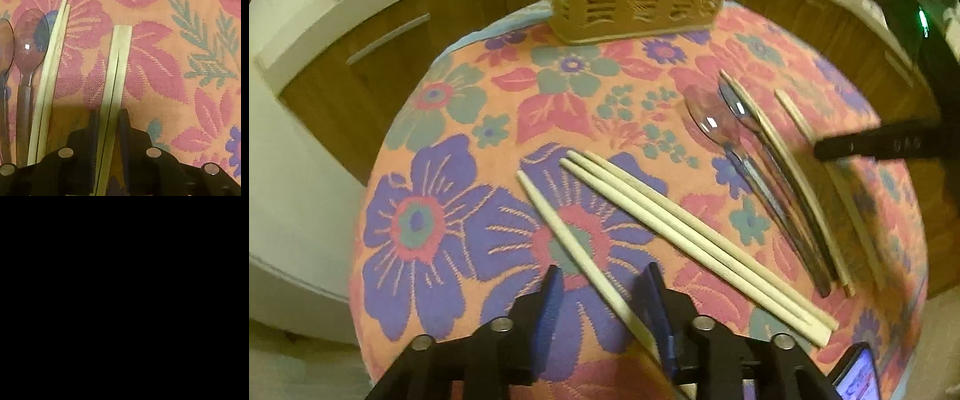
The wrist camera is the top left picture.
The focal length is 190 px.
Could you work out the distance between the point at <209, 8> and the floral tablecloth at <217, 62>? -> around 45 mm
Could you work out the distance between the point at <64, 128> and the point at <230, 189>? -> around 114 mm
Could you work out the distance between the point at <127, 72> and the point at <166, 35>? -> around 40 mm
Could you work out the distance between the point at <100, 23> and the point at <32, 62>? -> around 63 mm
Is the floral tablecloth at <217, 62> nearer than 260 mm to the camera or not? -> yep
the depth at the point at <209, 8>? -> around 128 mm
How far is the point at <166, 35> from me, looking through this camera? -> around 131 mm
